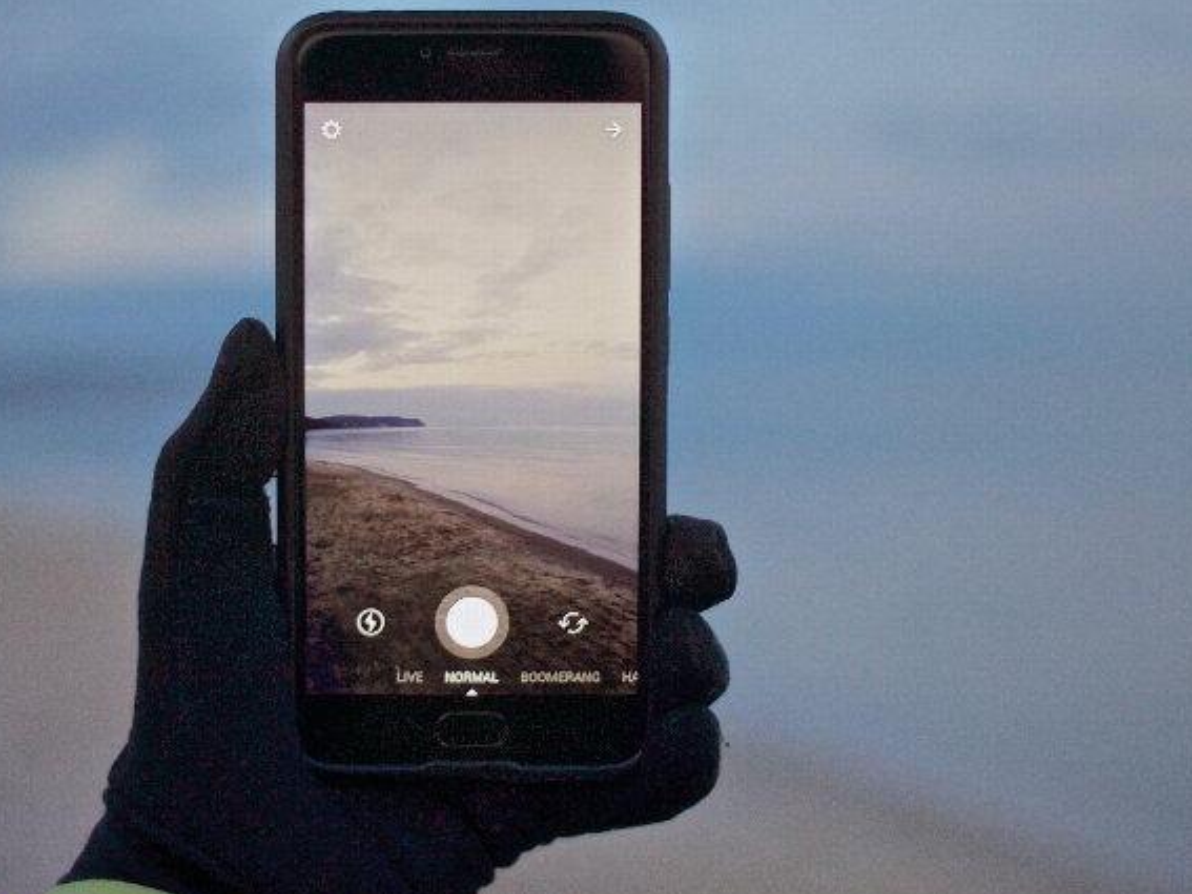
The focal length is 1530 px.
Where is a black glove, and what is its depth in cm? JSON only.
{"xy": [244, 730], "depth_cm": 31.4}
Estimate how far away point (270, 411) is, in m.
0.32
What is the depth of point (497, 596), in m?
0.33
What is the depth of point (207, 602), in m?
0.32
